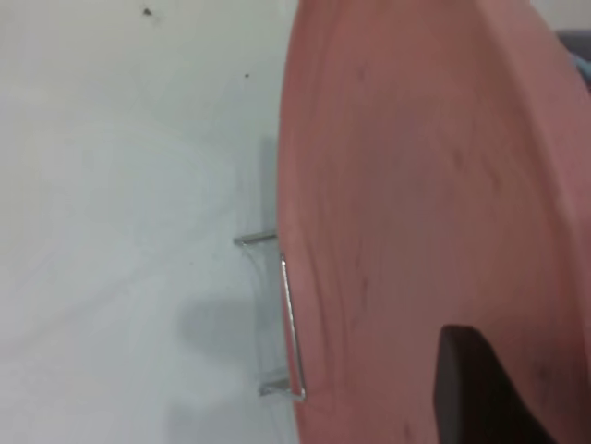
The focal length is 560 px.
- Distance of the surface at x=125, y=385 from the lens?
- 30.8 cm.
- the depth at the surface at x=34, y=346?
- 30.1 cm.
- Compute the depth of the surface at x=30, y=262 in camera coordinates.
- 30.6 cm.
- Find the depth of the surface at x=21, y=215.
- 30.8 cm.
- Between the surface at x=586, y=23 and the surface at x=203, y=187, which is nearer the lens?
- The surface at x=203, y=187.
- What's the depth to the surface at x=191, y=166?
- 32.9 cm.
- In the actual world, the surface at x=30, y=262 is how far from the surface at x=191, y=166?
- 10.2 cm.
